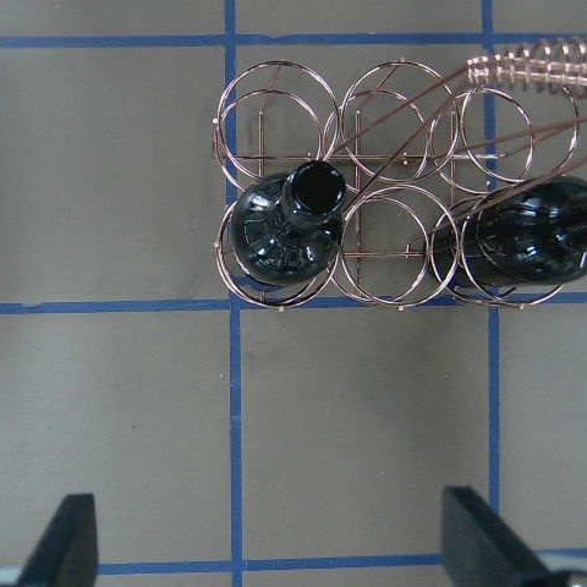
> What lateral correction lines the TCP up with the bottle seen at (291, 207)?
2.0 cm to the right
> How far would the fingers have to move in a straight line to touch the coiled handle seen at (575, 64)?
Roughly 17.7 cm
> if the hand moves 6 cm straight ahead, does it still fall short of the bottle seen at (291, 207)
Yes
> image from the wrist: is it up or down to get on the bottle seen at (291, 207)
Up
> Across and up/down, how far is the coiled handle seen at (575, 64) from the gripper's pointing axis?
10.8 cm to the right / 13.4 cm up
